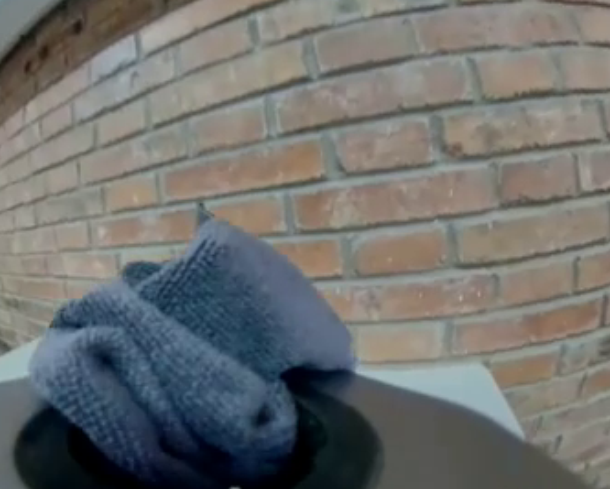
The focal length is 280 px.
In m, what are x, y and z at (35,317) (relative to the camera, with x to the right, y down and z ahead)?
(-0.666, 0.222, 0.485)

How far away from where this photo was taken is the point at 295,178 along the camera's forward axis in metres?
0.335

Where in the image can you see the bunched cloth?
(191, 356)

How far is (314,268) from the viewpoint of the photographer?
35.9cm

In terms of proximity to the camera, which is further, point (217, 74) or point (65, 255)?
point (65, 255)

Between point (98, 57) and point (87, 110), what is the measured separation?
3.96 inches

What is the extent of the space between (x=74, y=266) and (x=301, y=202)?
18.23 inches

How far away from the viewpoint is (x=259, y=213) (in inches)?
13.84

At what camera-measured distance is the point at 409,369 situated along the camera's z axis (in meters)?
0.373

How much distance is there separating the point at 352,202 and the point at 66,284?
571mm

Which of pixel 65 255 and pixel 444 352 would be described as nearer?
pixel 444 352

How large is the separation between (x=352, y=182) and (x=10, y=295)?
3.028ft

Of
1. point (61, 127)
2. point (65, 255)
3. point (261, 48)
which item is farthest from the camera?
point (65, 255)

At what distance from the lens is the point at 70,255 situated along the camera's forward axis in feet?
1.372

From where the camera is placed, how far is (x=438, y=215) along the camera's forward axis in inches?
12.95

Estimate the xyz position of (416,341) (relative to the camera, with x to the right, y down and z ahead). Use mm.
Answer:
(146, 123, 365)

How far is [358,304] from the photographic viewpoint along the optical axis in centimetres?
36.3

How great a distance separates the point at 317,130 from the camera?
12.66 inches
